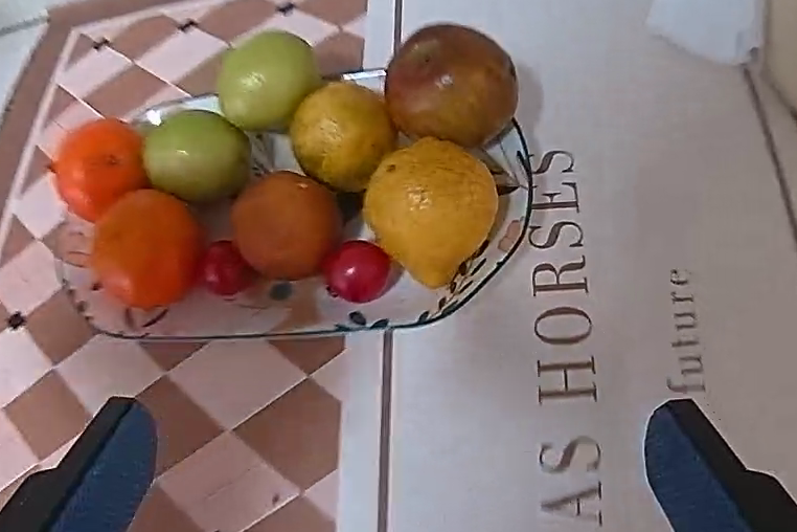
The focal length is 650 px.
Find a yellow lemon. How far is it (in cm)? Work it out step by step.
Pixel: (434, 201)
Edges: (387, 252), (474, 156)
Size in pixels = sqrt((474 - 387)^2 + (252 - 156)^2) = 130 px
Physical size: about 5.9 cm
Depth = focal length * physical size / size in pixels = 650 * 5.9 / 130 = 29.5 cm
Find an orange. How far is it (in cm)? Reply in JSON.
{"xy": [150, 239], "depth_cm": 31.0}
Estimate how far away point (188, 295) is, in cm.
34.2
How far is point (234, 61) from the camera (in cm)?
33.2
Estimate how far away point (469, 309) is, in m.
0.322
